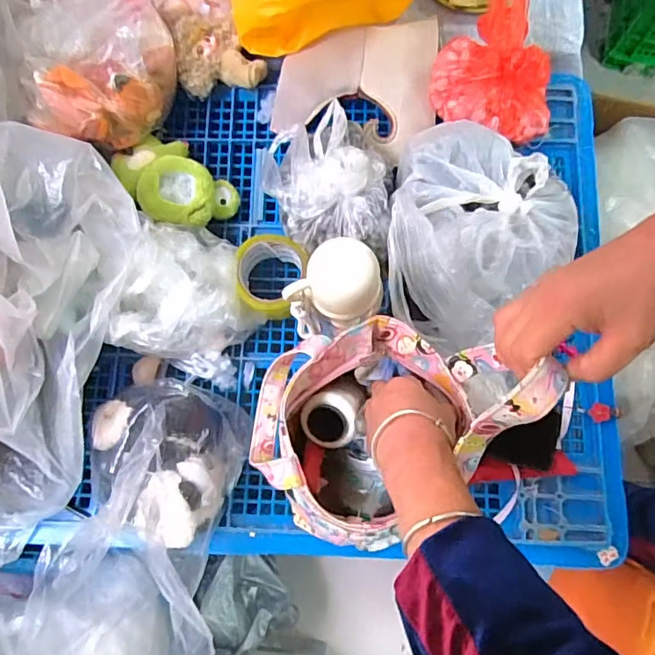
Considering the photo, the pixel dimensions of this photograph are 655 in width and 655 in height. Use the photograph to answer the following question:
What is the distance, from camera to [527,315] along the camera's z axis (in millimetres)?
355

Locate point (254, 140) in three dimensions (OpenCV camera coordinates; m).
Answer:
(-0.104, -0.266, 0.728)

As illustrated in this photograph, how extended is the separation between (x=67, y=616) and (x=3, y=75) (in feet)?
2.185

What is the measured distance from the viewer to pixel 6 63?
1.964ft

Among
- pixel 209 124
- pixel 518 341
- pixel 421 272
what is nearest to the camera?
pixel 518 341

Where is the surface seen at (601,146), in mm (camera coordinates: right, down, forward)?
(482, -319, 905)

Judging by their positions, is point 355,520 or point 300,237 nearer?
point 355,520

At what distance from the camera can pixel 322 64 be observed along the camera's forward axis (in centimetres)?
68.4

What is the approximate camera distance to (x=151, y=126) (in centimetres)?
66.9

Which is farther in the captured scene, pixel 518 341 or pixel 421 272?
pixel 421 272

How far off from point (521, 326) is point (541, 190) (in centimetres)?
28.7

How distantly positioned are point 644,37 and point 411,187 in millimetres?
1011

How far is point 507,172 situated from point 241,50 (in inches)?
16.01

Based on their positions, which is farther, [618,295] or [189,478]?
[189,478]

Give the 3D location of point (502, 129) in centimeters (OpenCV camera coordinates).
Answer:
(22.9, -25.8, 67.0)

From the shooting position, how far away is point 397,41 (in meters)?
0.719

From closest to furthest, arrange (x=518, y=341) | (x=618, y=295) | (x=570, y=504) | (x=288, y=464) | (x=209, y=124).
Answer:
(x=618, y=295) → (x=518, y=341) → (x=288, y=464) → (x=570, y=504) → (x=209, y=124)

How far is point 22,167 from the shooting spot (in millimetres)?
521

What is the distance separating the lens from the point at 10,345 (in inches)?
20.22

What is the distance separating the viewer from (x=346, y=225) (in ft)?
1.972

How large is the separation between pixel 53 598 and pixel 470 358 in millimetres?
614

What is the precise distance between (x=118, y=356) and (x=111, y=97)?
32.0 centimetres

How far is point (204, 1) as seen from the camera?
71.4 cm
